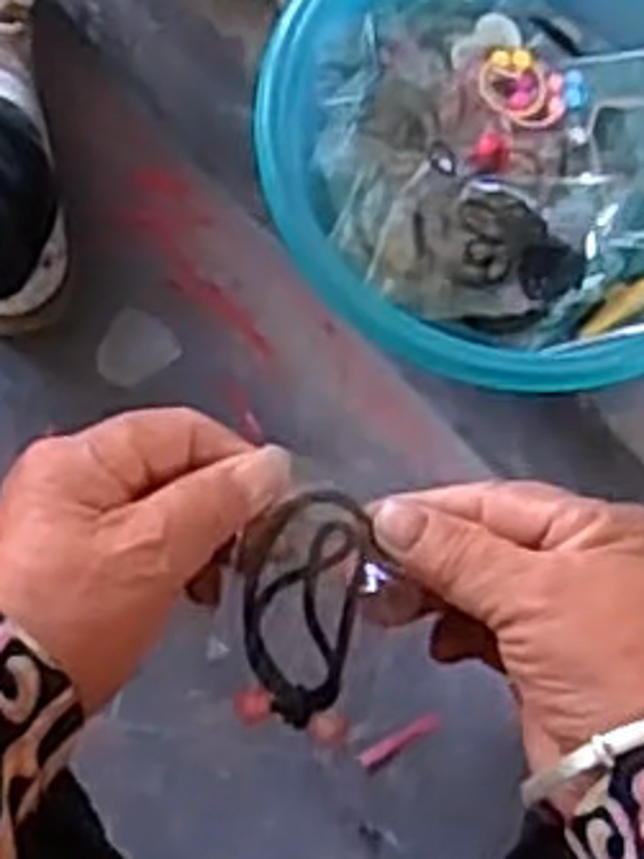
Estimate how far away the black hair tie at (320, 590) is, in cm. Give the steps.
Opposite edges: (343, 491), (279, 718)
True size: about 7.1 cm
Apparent size = sqrt((343 - 279)^2 + (718 - 491)^2) = 236 px
Focal length: about 1510 px
Depth = focal length * true size / apparent size = 1510 * 7.1 / 236 = 45.4 cm
